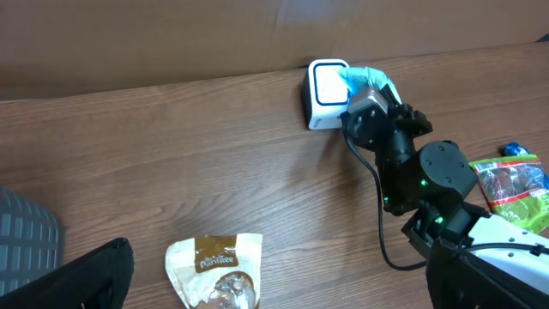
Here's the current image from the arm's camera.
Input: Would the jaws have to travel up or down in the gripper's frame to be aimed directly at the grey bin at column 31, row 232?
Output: down
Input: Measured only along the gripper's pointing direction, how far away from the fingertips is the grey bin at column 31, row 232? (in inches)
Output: ~8.1 in
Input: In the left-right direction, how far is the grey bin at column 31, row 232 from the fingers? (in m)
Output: left 0.320 m
